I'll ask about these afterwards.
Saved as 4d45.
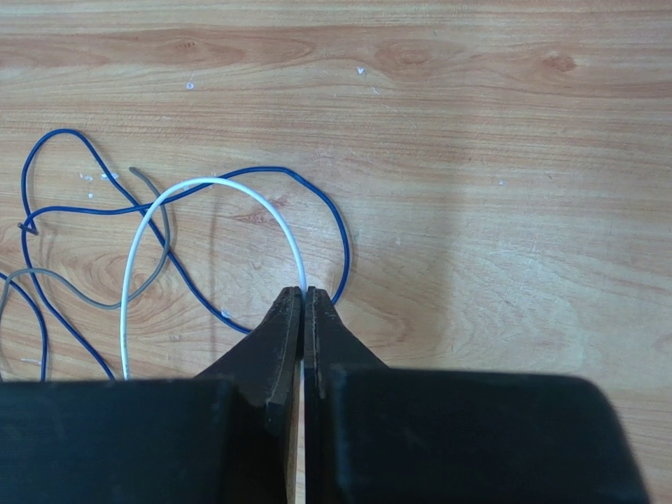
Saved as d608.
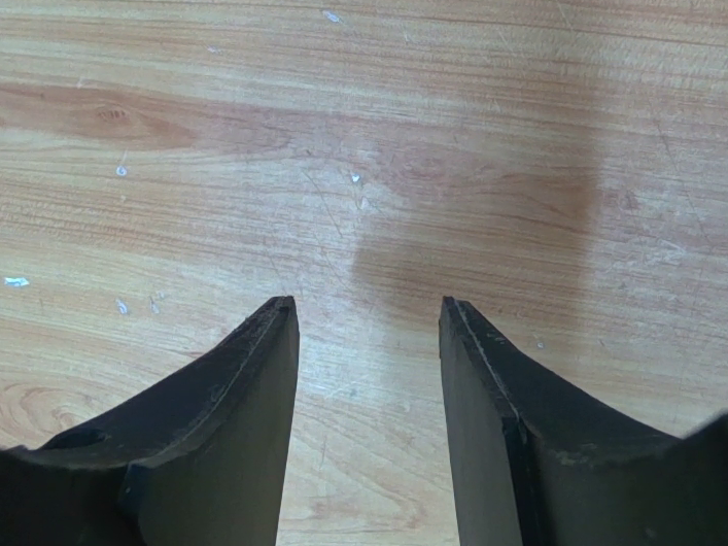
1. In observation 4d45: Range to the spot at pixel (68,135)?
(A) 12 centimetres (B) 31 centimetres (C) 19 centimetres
(C) 19 centimetres
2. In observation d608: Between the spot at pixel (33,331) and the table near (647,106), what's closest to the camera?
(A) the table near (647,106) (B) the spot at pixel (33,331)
(A) the table near (647,106)
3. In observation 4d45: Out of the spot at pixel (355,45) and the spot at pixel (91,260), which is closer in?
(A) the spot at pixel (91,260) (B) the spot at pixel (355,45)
(B) the spot at pixel (355,45)
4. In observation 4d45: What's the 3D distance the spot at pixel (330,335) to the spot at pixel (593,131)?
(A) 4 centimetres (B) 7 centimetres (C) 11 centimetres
(C) 11 centimetres
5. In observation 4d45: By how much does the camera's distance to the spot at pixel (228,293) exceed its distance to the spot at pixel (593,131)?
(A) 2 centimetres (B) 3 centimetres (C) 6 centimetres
(B) 3 centimetres
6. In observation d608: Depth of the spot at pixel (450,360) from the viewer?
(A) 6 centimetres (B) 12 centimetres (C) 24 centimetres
(B) 12 centimetres
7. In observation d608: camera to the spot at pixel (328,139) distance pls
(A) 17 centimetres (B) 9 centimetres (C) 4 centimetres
(A) 17 centimetres
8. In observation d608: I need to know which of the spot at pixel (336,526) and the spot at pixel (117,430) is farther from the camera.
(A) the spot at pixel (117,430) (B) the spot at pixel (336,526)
(B) the spot at pixel (336,526)
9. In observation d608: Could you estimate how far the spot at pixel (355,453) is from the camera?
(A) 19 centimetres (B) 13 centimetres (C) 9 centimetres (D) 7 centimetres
(A) 19 centimetres
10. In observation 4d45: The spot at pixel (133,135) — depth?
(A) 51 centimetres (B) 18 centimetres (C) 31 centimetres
(B) 18 centimetres
